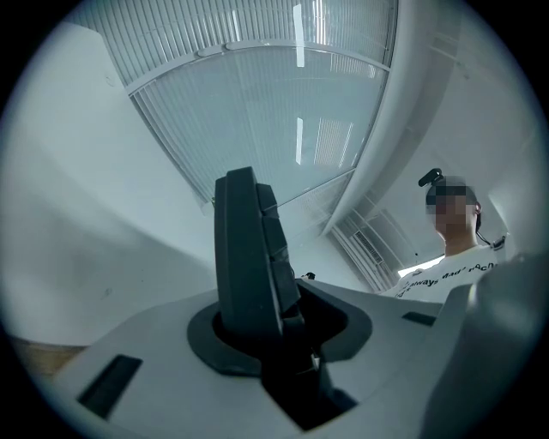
Q1. How far from the camera would you say the surface at <370, 282> is? In centimetres, please. Return JSON.
A1. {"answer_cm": 257}

Q2. what is distance of the surface at <350, 198> to the camera
In centimetres, please. Return JSON.
A2. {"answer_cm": 198}

Q3. Quick one: depth of the surface at <187, 162>? In centimetres, please. Return JSON.
A3. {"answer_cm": 50}

Q4. Please tell me the depth of the surface at <260, 255> as seen from the camera. In centimetres, please. Return JSON.
A4. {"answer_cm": 7}

Q5. How much distance separates the camera from the surface at <244, 210>? In centimetres, please. Return JSON.
A5. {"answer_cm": 8}

